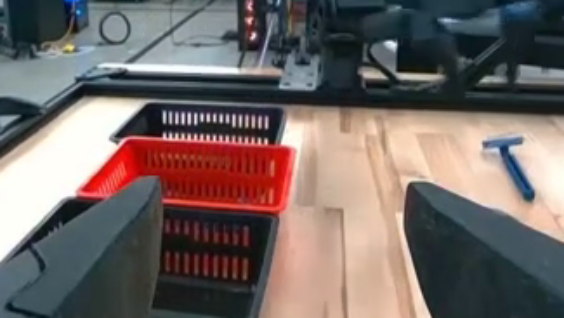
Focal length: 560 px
camera-to-point at column 221, row 219 distance: 43 cm
estimated depth of the point at column 111, row 249: 8 cm
measured depth of the point at column 209, row 2: 439 cm
the point at column 4, row 190 range from camera: 58 cm
the point at column 172, row 242 distance to camera: 44 cm
the point at column 59, row 296 range from camera: 6 cm
